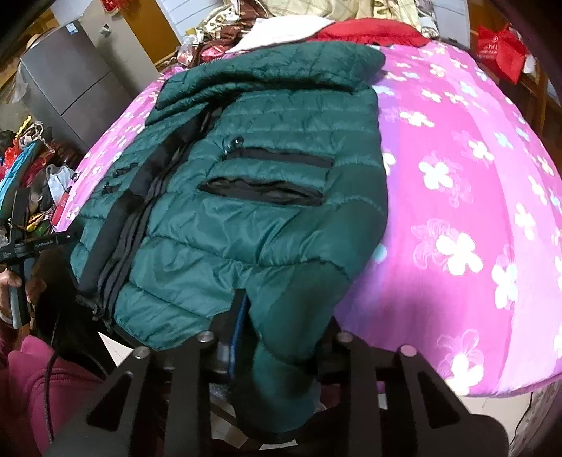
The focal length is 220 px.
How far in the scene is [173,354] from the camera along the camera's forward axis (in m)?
0.070

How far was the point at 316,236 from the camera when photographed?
10.5cm

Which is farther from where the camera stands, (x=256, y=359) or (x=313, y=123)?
(x=313, y=123)

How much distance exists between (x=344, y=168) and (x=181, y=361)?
0.152 metres

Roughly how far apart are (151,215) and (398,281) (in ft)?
0.711

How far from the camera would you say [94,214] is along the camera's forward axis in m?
0.230

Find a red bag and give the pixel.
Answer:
(498, 50)

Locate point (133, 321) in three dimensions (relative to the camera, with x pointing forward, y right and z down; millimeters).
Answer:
(141, -113, 66)

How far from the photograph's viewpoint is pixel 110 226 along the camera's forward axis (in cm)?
18.9

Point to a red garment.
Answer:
(368,31)

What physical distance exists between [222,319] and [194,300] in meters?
0.045

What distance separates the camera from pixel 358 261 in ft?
0.321

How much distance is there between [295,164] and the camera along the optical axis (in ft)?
0.534

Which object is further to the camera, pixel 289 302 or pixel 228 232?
pixel 228 232

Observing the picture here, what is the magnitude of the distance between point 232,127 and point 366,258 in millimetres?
207

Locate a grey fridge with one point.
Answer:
(70, 80)

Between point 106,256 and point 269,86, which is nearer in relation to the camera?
point 106,256

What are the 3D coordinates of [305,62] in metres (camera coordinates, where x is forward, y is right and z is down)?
(0.214, 0.046, -0.240)

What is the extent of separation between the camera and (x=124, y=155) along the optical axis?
0.321 m

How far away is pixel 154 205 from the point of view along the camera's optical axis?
0.617 ft
